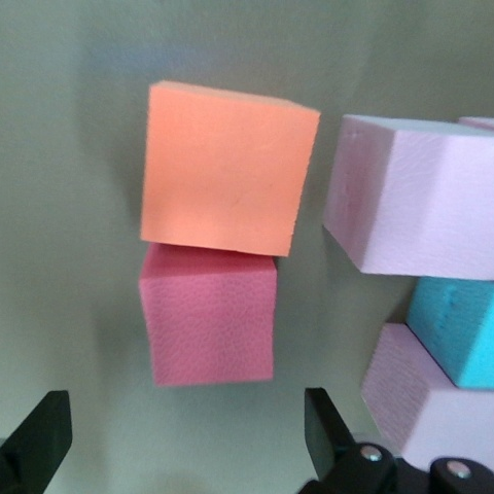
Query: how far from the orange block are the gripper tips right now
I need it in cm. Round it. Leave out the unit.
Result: 10
